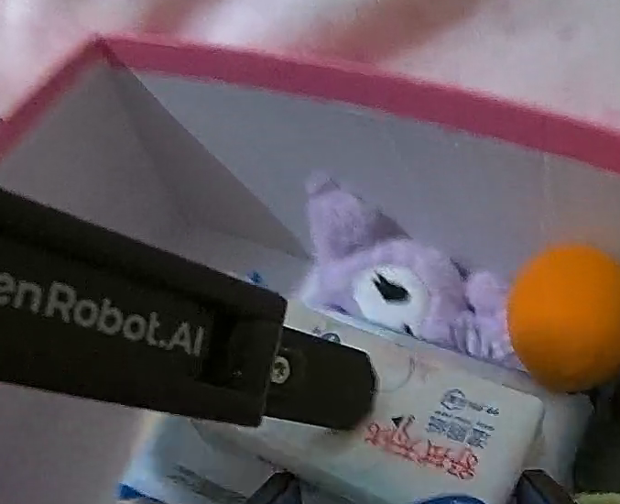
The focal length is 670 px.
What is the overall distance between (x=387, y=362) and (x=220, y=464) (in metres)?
0.065

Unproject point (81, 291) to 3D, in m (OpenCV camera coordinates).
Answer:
(-0.025, 0.004, 0.071)

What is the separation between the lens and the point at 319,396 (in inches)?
5.05

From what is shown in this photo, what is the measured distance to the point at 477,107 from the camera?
0.565ft

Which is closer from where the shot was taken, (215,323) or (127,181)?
(215,323)

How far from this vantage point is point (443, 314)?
8.19 inches

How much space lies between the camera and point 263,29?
0.723 ft

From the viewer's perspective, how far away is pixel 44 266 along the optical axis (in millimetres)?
68

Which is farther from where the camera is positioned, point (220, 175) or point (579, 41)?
point (220, 175)

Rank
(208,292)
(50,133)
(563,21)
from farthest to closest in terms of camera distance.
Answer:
(50,133) > (563,21) > (208,292)

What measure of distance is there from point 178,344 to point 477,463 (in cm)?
7.2

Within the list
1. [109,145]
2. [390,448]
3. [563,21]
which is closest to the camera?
[390,448]

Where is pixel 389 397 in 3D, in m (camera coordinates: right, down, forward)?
(0.016, 0.030, 0.137)

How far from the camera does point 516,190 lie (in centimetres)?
18.4

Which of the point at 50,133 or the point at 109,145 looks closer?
the point at 50,133

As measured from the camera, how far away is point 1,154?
0.714 ft

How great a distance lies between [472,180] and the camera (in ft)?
0.629

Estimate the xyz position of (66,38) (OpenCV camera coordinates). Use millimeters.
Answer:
(-100, -87, 254)

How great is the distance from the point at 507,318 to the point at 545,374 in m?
0.021

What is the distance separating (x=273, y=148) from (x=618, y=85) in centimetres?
11.5

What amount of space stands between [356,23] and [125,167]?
0.385ft

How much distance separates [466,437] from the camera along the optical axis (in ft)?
0.423

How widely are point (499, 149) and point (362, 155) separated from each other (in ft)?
0.155
